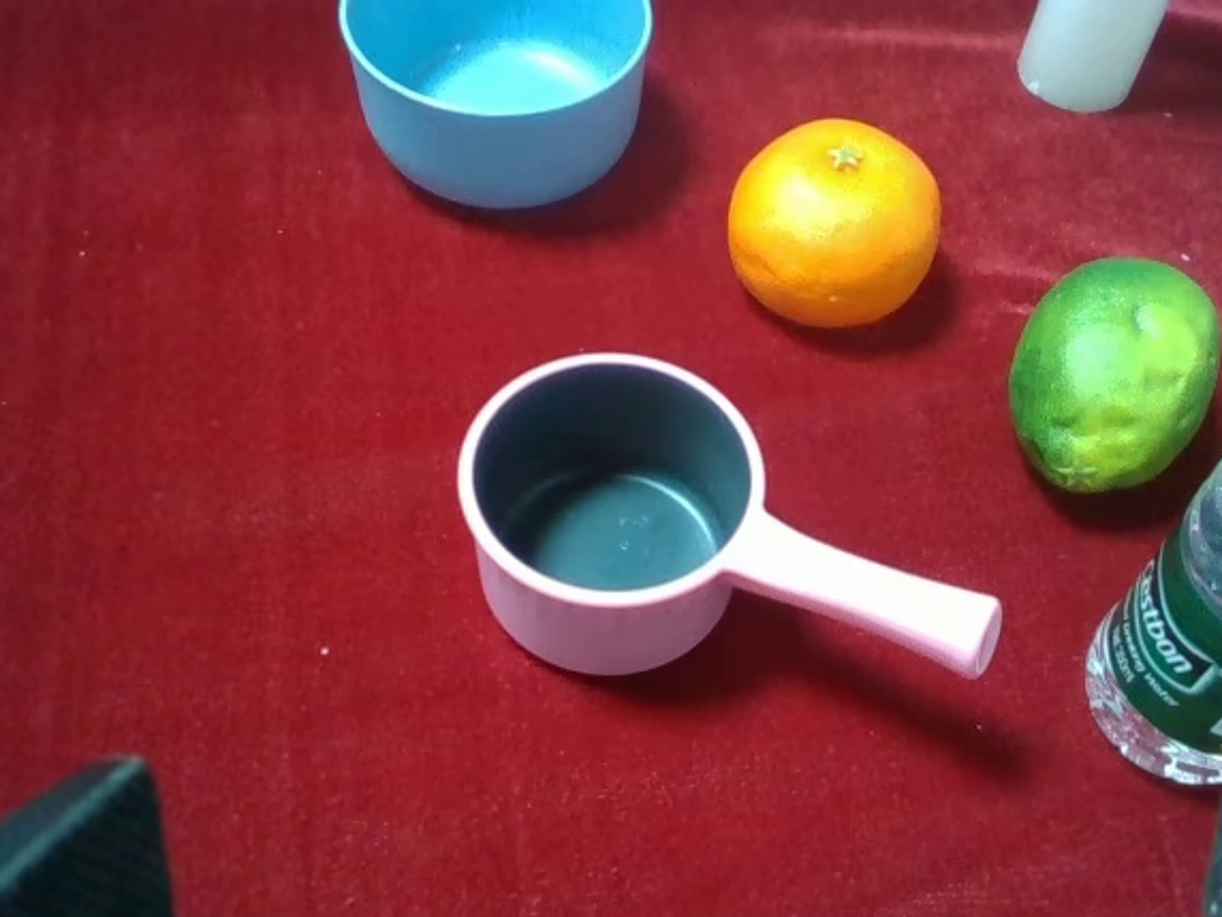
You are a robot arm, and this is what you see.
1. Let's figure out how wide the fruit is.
7.5 cm.
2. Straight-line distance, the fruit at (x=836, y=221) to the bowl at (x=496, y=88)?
17.7 cm.
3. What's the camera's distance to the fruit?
44.6 cm.
